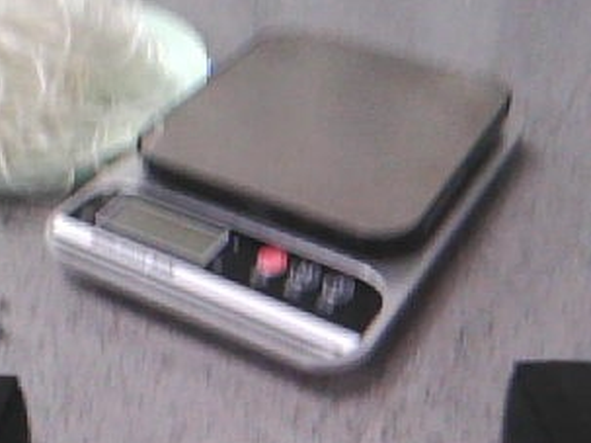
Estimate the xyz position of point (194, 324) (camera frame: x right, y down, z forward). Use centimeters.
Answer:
(-4.1, 4.1, 38.6)

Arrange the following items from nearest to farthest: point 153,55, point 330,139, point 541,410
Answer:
point 541,410 → point 330,139 → point 153,55

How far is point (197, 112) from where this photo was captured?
448 millimetres

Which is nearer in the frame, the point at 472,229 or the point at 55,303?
the point at 55,303

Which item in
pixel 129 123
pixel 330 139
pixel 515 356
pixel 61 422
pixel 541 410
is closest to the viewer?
pixel 541 410

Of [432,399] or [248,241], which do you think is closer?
[432,399]

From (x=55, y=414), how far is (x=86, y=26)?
20.1 centimetres

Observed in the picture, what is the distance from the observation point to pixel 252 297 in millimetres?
369

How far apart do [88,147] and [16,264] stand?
68 millimetres

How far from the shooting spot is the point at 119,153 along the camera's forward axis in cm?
45.2

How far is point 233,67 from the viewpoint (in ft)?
1.588

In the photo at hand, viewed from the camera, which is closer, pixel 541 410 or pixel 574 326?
pixel 541 410

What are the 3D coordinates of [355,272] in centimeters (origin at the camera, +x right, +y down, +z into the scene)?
(2.4, 2.0, 38.0)

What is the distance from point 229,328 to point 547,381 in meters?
0.267

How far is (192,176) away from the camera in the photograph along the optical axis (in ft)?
1.352

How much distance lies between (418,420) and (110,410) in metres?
0.111

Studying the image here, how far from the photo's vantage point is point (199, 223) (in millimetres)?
402

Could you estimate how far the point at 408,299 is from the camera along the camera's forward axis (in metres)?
0.374

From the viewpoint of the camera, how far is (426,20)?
0.625 meters

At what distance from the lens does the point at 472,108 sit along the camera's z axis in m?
0.457

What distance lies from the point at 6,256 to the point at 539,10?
0.397 meters

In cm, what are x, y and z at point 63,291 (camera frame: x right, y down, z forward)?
(-9.7, 2.9, 40.0)

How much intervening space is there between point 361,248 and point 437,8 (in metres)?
0.303
